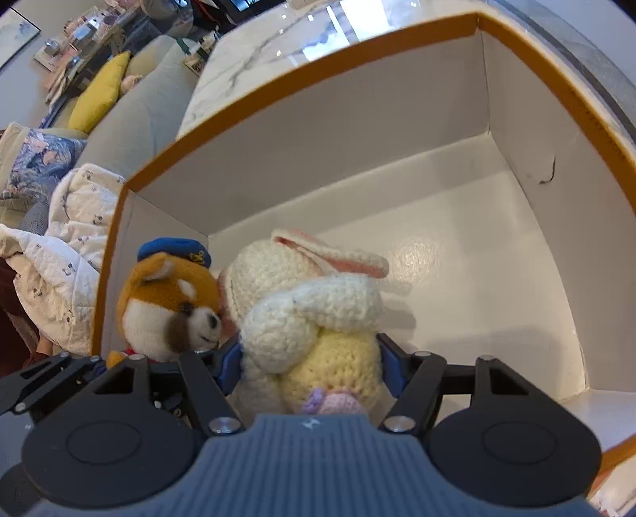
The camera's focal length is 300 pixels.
For this image, determine the depth of the crocheted bunny at pixel (310,318). Round it.
around 11 cm
Report the depth value at the yellow cushion at pixel (101,94). Round it.
around 91 cm
depth of the surface at (504,183)
Round it.
around 18 cm
i need the depth for the printed quilt at pixel (67,247)
Round it.
around 52 cm
The printed quilt at pixel (67,247) is how far from the surface at (493,171)? Round it.
around 79 cm
Is the distance from the camera to the surface at (119,346) greater than the distance to the grey sofa at pixel (131,123)?
nope
Work out how far the surface at (398,49) is from the camera's viewpoint. Round it.
around 13 cm
